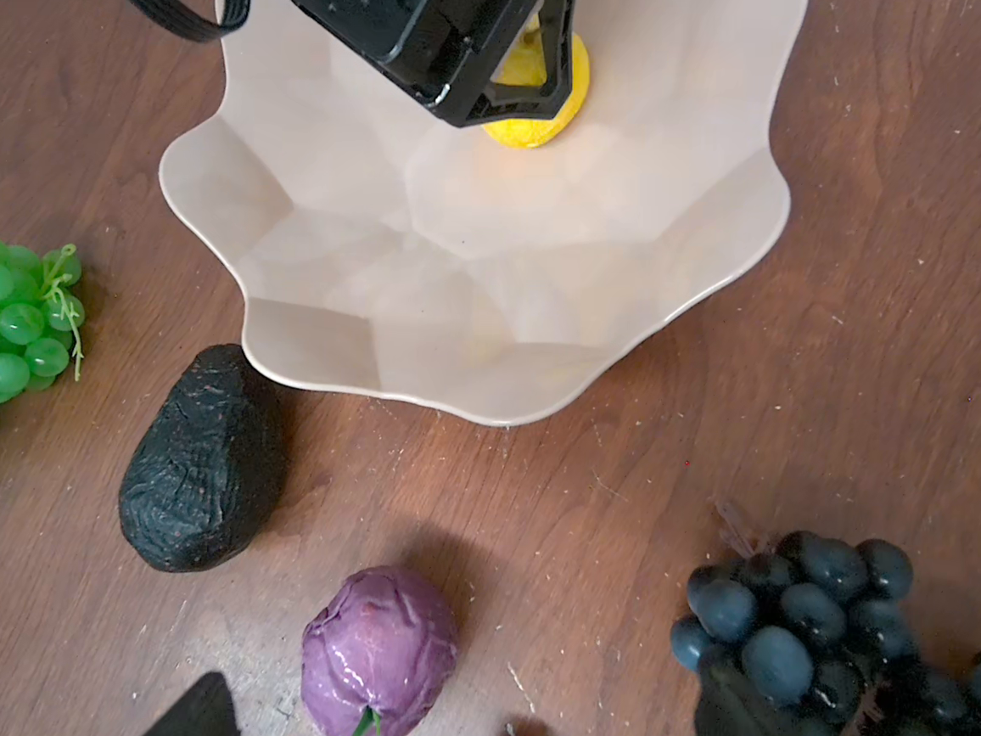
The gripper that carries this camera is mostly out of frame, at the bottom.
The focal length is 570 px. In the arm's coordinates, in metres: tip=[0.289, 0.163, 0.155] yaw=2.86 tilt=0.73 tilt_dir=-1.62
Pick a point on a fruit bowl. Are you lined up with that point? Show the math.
Fruit bowl: pixel (451, 270)
Spot straight below the gripper: (534, 596)
Error right in the image ~ -0.033 m
Error up in the image ~ 0.136 m
Image right, in the arm's axes = (cos(yaw), sin(yaw)) = (cos(2.86), sin(2.86)) = (-0.961, 0.278)
Image up, in the arm's axes = (-sin(yaw), cos(yaw)) = (-0.278, -0.961)
Move = error right * image right + error up * image up = -0.033 * (-0.961, 0.278) + 0.136 * (-0.278, -0.961) = (-0.006, -0.140) m
Target = tip + move = (0.289, 0.163) + (-0.006, -0.140) = (0.283, 0.023) m
Length of the move = sqrt((-0.006)**2 + (-0.140)**2) = 0.140 m
Lined up (within 0.02 m)? 0.140 >= 0.02, so no
